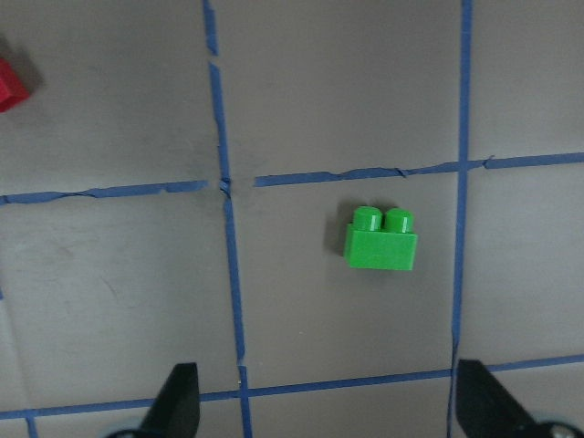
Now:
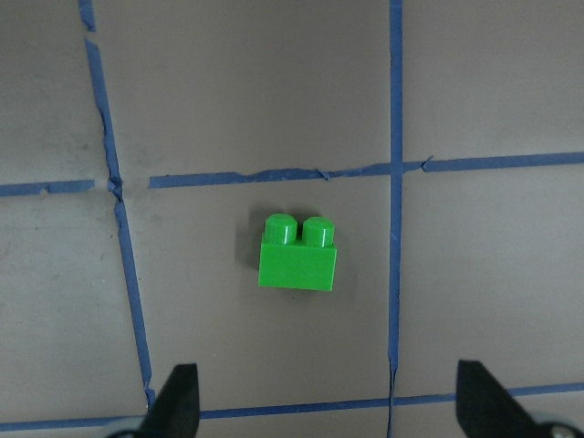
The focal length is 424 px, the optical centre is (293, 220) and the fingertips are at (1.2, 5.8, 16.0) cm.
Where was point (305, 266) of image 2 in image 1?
[390, 249]
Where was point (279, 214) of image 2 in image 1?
[365, 206]
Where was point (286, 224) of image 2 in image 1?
[373, 214]
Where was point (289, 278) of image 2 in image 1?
[377, 260]
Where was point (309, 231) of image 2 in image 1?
[392, 219]
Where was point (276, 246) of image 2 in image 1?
[365, 233]
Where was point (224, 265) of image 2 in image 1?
[313, 252]
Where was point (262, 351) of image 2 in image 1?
[343, 328]
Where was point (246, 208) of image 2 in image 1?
[336, 202]
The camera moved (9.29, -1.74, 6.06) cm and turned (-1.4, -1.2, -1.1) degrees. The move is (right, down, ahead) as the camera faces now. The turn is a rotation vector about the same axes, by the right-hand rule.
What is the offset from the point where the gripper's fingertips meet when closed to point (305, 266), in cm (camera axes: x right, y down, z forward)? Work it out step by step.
Match in image 1: (390, 249)
Lens distortion: small
Without the rotation = (390, 249) rotated by (1.4, 1.2, 1.1) degrees = (399, 241)
Shift in x = 399 - 305 = 94 px
Pixels from centre = 399 - 293 = 106 px
Depth = (focal length * move right - pixels from centre * move ahead) / shift = (424 * 9.29 - 106 * 6.06) / 94 = (3938.96 - 642.36) / 94 = 3296.6 / 94 = 35.1 cm
Right of the camera = (x - centre x) * depth / focal length = (305 - 293) * 35.1 / 424 = 1.0 cm
Down from the camera = (y - centre y) * depth / focal length = (266 - 220) * 35.1 / 424 = 3.8 cm
Offset = (right, down, depth) - fingertips = (1.0, 3.8, 35.1) - (1.2, 5.8, 16.0) = (-0.2, -2.0, 19.1) cm
If I closed now, would that point be between the fingertips? no
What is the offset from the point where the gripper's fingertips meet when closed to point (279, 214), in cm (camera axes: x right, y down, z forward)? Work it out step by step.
Match in image 1: (365, 206)
Lens distortion: small
Without the rotation = (365, 206) rotated by (1.4, 1.2, 1.1) degrees = (375, 197)
Shift in x = 375 - 279 = 96 px
Pixels from centre = 375 - 293 = 82 px
Depth = (focal length * move right - pixels from centre * move ahead) / shift = (424 * 9.29 - 82 * 6.06) / 96 = (3938.96 - 496.92) / 96 = 3442.04 / 96 = 35.9 cm
Right of the camera = (x - centre x) * depth / focal length = (279 - 293) * 35.9 / 424 = -1.2 cm
Down from the camera = (y - centre y) * depth / focal length = (214 - 220) * 35.9 / 424 = -0.5 cm
Offset = (right, down, depth) - fingertips = (-1.2, -0.5, 35.9) - (1.2, 5.8, 16.0) = (-2.4, -6.3, 19.9) cm
If I closed now, would that point be between the fingertips? no
